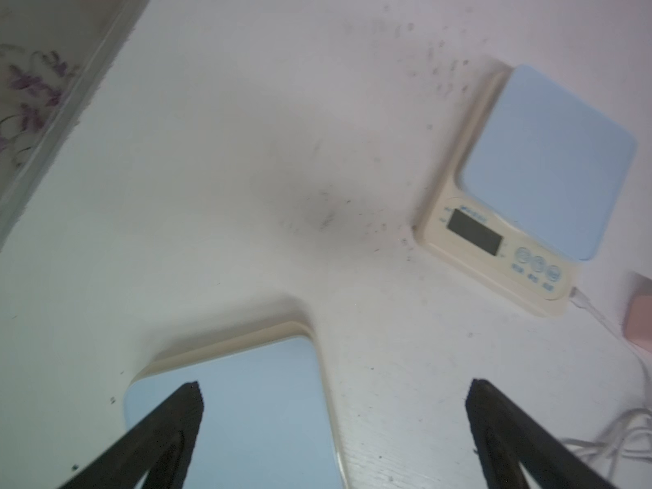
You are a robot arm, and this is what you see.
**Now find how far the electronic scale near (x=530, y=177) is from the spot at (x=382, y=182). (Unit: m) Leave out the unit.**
0.121

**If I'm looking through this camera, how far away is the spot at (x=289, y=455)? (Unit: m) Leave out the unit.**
0.181

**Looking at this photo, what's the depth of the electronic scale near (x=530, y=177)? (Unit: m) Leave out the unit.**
0.219

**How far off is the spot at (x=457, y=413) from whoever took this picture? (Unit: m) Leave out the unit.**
0.223

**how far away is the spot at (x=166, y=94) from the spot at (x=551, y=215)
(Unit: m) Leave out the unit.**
0.338

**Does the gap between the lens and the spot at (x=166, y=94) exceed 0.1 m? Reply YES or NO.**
YES

